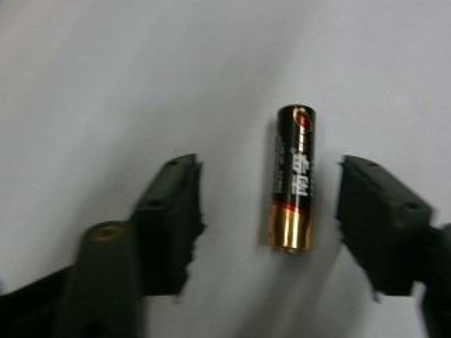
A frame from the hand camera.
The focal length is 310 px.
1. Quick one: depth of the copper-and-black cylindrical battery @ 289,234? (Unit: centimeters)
9.8 centimeters
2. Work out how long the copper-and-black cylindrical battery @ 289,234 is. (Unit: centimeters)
4.9 centimeters
